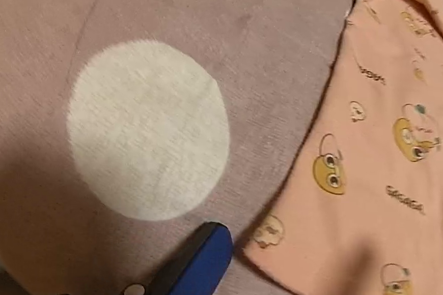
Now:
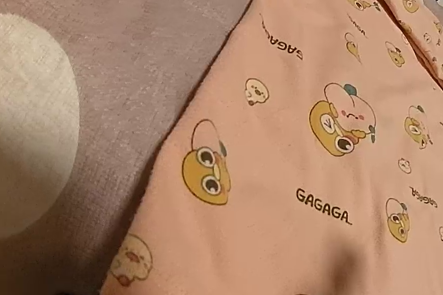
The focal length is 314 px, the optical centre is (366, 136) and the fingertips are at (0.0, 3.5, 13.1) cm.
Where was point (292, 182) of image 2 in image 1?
[384, 180]
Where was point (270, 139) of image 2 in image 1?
[368, 148]
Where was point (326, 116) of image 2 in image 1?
[405, 130]
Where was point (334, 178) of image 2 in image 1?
[412, 179]
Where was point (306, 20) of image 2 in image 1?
[383, 51]
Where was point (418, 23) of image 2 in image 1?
out of view
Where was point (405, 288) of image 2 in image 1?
out of view
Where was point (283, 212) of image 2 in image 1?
[378, 202]
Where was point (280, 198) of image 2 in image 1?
[377, 192]
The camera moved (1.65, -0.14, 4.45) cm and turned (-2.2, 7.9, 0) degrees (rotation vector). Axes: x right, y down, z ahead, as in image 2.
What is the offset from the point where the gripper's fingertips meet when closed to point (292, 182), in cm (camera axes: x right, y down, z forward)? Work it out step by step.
In image 1: (384, 180)
Lens distortion: small
Without the rotation = (384, 180) rotated by (2.2, -7.9, 0) degrees = (341, 168)
Shift in x = 341 − 292 = 49 px
Pixels from centre = 341 − 366 = -25 px
Depth = (focal length × move right − pixels from centre × move ahead) ÷ shift = (314 × 1.65 − (-25) × 4.45) ÷ 49 = (518.1 − (-111.25)) ÷ 49 = 629.35 ÷ 49 = 12.8 cm
Right of the camera = (x − centre x) × depth ÷ focal length = (292 − 366) × 12.8 ÷ 314 = -3.0 cm
Down from the camera = (y − centre y) × depth ÷ focal length = (182 − 136) × 12.8 ÷ 314 = 1.9 cm
From the fingertips = (right, down, depth) − fingertips = (-3.0, 1.9, 12.8) − (0.0, 3.5, 13.1) = (-3.0, -1.6, -0.3) cm
Between the fingers? maybe
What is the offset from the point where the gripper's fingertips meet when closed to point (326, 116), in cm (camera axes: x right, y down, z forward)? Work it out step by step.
In image 1: (405, 130)
Lens distortion: small
Without the rotation = (405, 130) rotated by (2.2, -7.9, 0) degrees = (362, 118)
Shift in x = 362 − 326 = 36 px
Pixels from centre = 362 − 366 = -4 px
Depth = (focal length × move right − pixels from centre × move ahead) ÷ shift = (314 × 1.65 − (-4) × 4.45) ÷ 36 = (518.1 − (-17.8)) ÷ 36 = 535.9 ÷ 36 = 14.9 cm
Right of the camera = (x − centre x) × depth ÷ focal length = (326 − 366) × 14.9 ÷ 314 = -1.9 cm
Down from the camera = (y − centre y) × depth ÷ focal length = (116 − 136) × 14.9 ÷ 314 = -0.9 cm
From the fingertips = (right, down, depth) − fingertips = (-1.9, -0.9, 14.9) − (0.0, 3.5, 13.1) = (-1.9, -4.4, 1.8) cm
Between the fingers? no
